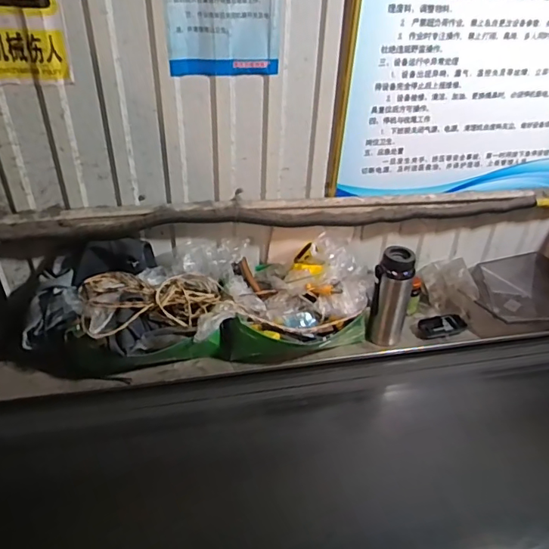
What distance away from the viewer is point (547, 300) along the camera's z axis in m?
1.169

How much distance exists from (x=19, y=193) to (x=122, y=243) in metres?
0.210

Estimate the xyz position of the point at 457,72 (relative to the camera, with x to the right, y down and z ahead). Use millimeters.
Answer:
(358, -395, 957)

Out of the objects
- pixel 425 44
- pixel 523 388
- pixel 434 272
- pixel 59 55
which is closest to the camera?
pixel 59 55

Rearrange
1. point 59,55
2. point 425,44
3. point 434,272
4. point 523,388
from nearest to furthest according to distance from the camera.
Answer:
point 59,55 → point 425,44 → point 523,388 → point 434,272

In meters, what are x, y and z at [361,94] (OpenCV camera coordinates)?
(0.170, -0.353, 0.960)

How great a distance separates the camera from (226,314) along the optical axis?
975mm

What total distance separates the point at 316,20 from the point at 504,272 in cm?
77.1

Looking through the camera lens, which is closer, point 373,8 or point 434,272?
point 373,8

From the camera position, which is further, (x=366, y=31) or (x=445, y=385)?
(x=445, y=385)

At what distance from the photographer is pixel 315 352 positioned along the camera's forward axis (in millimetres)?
1085

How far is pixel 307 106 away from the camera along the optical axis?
37.56 inches

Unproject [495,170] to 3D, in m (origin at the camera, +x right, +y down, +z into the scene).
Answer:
(0.493, -0.232, 1.089)

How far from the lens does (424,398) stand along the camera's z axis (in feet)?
3.308

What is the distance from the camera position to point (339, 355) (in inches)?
43.32

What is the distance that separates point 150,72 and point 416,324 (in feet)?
2.566

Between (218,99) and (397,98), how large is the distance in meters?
0.354

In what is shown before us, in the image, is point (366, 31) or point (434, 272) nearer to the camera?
point (366, 31)

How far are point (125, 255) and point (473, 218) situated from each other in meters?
0.799

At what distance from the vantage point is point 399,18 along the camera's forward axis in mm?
879

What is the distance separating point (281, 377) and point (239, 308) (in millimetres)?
177

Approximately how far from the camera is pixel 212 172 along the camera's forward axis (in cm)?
100.5

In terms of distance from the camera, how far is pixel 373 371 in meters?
1.094
